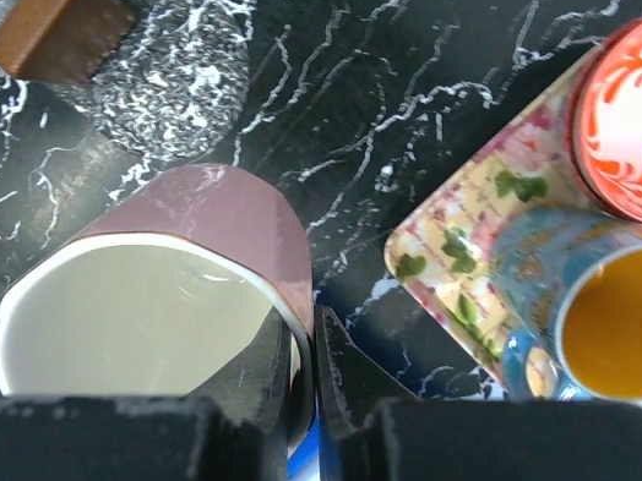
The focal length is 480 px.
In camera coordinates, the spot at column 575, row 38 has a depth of 31 centimetres.
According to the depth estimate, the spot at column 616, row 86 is 29 centimetres from the camera.
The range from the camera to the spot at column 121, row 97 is 32 centimetres.
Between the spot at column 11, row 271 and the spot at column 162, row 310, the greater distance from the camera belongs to the spot at column 11, row 271.
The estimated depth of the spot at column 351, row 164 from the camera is 33 centimetres.
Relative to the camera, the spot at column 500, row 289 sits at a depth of 32 centimetres.
